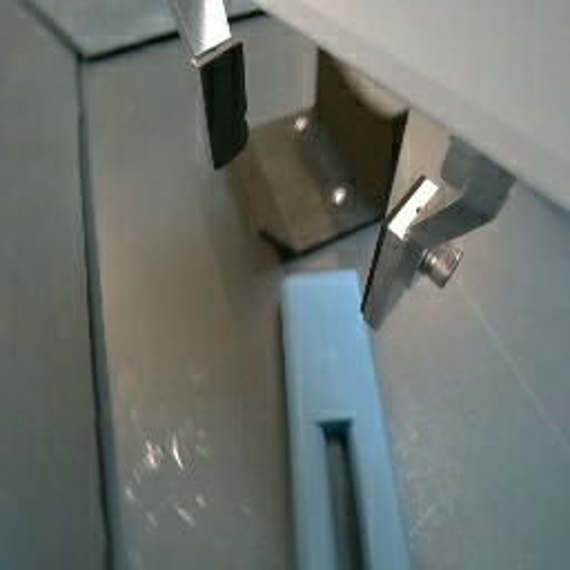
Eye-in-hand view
Query: Estimate depth: point (335, 128). In m, please. No need to be exact.
Result: 0.30 meters
Query: Need depth of point (43, 364) from the camera. In m, please. No need to be exact.
Result: 0.20 meters
Query: I'm trying to tell which is farther from the camera, point (355, 272) or point (508, 531).
Result: point (355, 272)
Query: How far is point (303, 519) from where the picture was taken in m? No need to be exact.
Result: 0.17 meters
Query: Along the viewing direction, how far away is point (254, 401) in m? No need to be exact.
Result: 0.22 meters
Query: What's the distance from my viewpoint to point (555, 428) in m? No need to be exact.
Result: 0.20 meters
Query: Find the distance between point (555, 428) and point (355, 272). In m, please. No need to be exact.
Result: 0.13 meters
